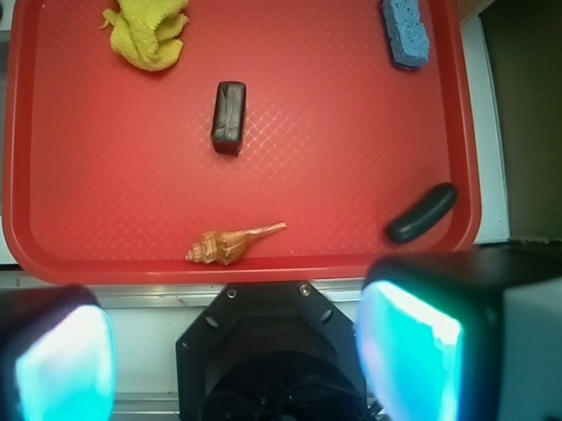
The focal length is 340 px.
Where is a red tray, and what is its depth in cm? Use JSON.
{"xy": [340, 233], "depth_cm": 28.6}
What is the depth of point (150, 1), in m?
0.26
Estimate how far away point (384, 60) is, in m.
0.30
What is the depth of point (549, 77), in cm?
24.5
